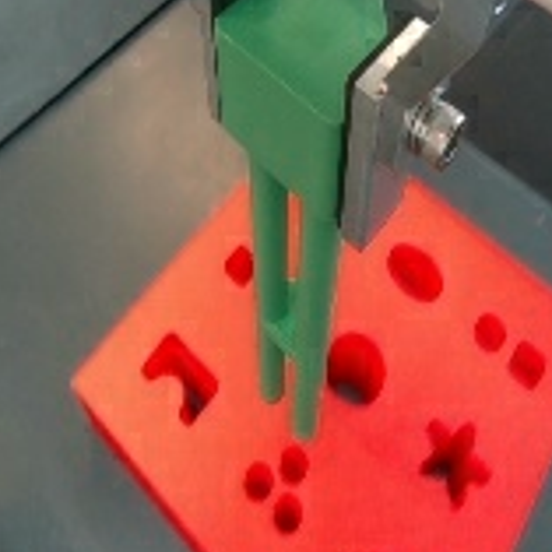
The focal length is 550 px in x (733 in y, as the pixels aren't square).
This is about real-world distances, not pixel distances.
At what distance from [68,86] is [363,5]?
40.0 centimetres

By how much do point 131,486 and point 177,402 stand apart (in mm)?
62

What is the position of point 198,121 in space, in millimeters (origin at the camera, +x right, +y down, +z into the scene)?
(-65, -98, 461)

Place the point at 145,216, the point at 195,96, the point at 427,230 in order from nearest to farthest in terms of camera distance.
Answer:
the point at 427,230 < the point at 145,216 < the point at 195,96

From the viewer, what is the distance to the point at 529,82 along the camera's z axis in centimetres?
39.5

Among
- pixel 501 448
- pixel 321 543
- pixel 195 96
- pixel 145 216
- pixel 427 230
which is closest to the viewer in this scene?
pixel 321 543

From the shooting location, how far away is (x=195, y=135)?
1.492ft

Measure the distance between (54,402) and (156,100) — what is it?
0.21m

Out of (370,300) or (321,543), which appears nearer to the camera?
(321,543)

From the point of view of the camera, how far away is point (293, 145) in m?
0.13

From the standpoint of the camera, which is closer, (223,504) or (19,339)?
(223,504)

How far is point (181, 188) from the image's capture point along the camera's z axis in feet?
1.42

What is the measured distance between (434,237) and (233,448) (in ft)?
0.54

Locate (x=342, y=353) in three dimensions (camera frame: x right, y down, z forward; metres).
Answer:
(0.041, 0.036, 0.340)

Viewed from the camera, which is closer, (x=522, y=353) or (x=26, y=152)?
(x=522, y=353)

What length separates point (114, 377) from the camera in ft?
1.02

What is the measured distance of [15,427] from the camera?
349 mm

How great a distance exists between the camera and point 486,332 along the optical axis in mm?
342

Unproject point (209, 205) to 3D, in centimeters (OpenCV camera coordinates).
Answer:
(-5.2, -4.1, 42.5)

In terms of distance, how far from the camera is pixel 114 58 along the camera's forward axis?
490mm

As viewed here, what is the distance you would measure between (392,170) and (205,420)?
0.689 ft

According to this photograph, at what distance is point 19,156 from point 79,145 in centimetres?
4.8

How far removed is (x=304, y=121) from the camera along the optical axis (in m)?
0.12
